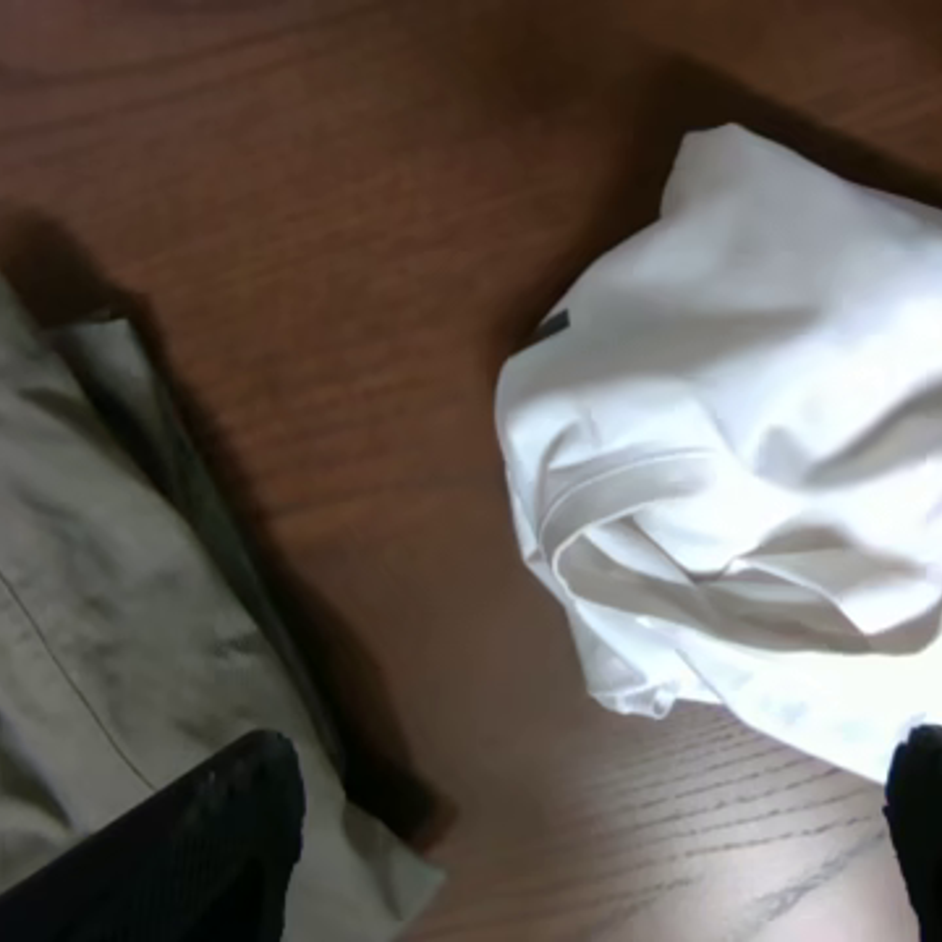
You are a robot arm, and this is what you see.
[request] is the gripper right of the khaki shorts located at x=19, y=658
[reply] Yes.
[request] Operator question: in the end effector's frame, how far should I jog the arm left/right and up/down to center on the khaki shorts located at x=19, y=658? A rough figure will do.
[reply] 19 cm left, 10 cm down.
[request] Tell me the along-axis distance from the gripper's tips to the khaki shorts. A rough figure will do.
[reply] 15 cm.
